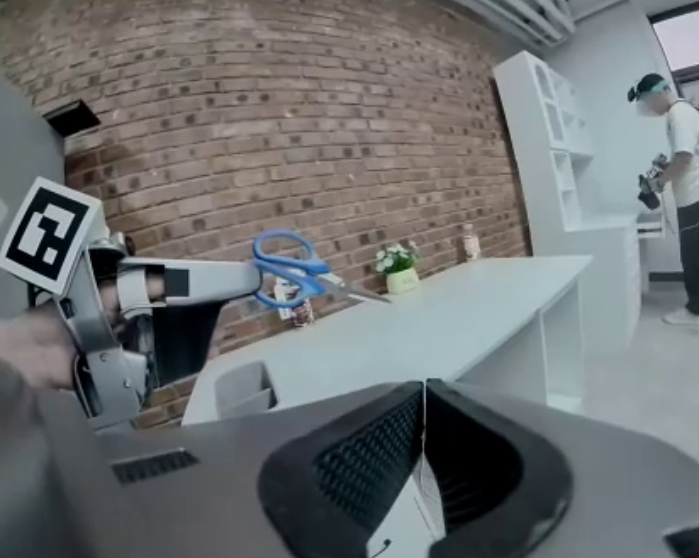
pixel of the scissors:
290,275
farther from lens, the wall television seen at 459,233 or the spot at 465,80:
No wall television in view.
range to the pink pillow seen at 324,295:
Not in this picture.
